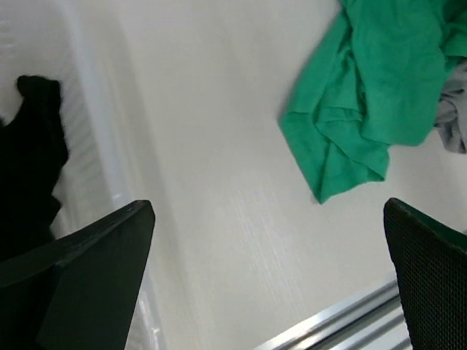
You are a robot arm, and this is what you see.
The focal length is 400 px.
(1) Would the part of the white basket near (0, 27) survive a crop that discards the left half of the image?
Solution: no
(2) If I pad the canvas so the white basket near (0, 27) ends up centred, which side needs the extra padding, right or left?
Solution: left
